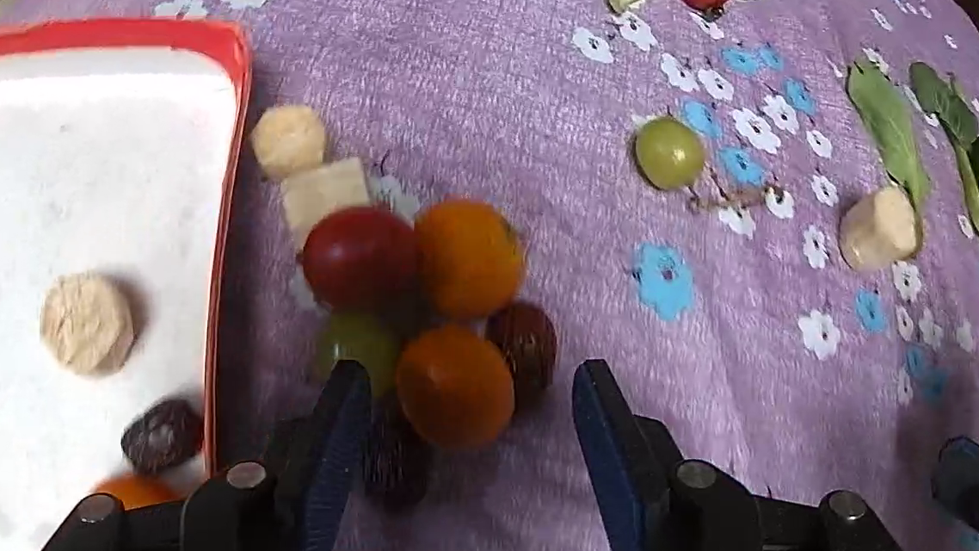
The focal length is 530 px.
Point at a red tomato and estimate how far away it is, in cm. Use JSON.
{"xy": [360, 257], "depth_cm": 13.1}
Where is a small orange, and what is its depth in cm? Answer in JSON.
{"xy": [470, 250], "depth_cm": 14.5}
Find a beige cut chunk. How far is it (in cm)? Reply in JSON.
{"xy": [88, 319], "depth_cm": 12.1}
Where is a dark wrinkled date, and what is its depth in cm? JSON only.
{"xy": [163, 436], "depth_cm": 12.0}
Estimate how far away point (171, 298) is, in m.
0.148
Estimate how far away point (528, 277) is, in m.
0.178
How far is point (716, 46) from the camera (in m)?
0.248
